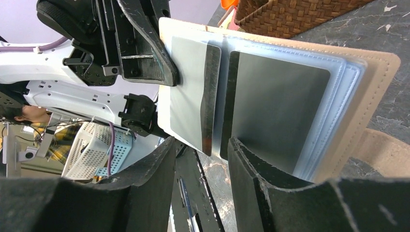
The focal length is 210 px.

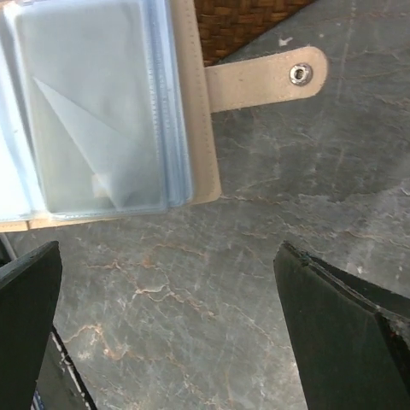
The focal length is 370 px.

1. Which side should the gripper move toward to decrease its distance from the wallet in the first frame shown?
right
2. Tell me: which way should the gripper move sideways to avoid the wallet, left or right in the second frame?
right
